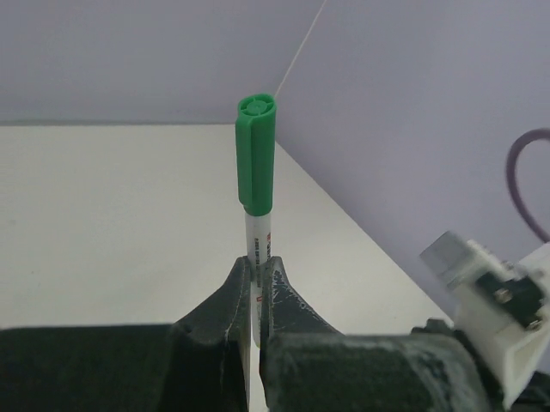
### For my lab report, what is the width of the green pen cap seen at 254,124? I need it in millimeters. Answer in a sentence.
The real-world width of the green pen cap seen at 254,124 is close to 13mm.

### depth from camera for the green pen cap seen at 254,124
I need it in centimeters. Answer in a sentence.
The estimated depth of the green pen cap seen at 254,124 from the camera is 11.0cm.

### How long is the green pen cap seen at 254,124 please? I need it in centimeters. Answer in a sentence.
The span of the green pen cap seen at 254,124 along its longest direction is 4.5cm.

